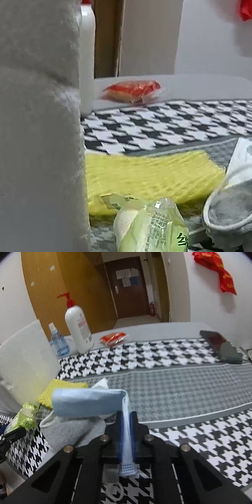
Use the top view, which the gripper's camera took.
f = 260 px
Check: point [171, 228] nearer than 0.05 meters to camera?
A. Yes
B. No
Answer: B
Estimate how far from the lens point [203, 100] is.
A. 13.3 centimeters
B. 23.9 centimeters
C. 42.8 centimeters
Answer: C
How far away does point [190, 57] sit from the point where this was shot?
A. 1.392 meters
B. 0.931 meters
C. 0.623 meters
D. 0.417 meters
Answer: A
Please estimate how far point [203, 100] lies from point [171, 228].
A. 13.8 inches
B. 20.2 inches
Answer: A
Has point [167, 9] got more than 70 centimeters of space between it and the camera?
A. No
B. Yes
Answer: B
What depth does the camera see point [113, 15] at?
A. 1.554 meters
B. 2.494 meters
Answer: B
